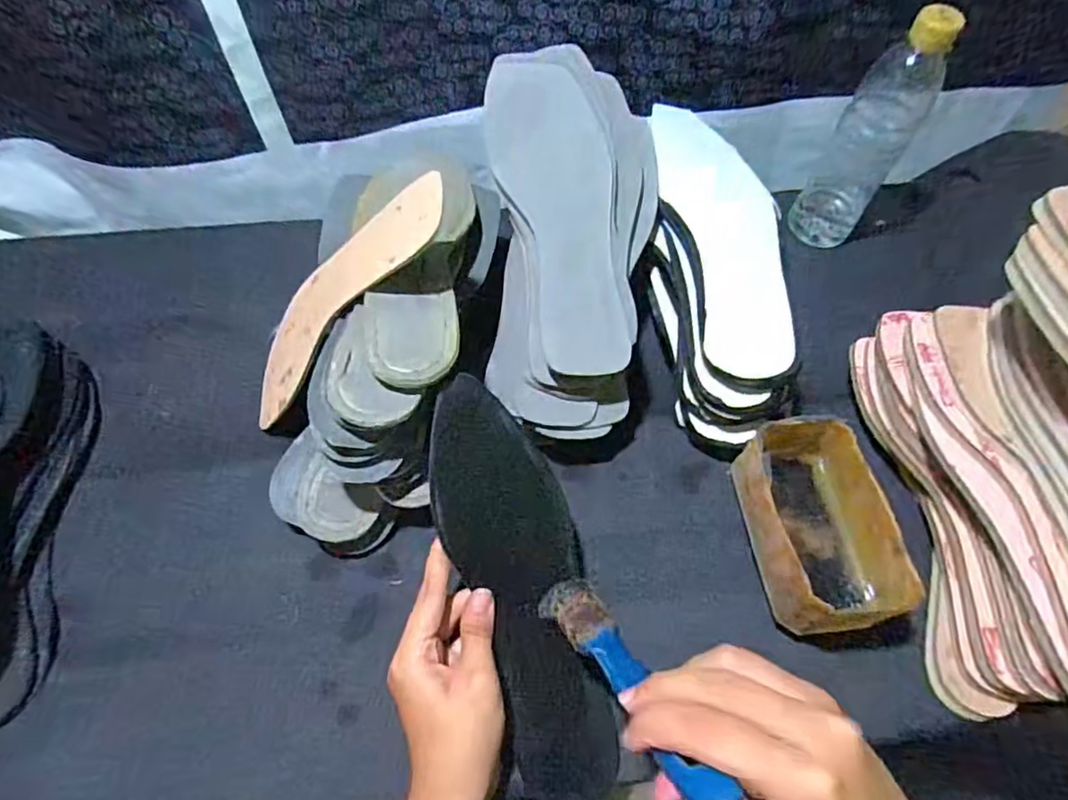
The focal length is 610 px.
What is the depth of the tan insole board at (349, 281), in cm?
40.7
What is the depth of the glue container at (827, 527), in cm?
38.6
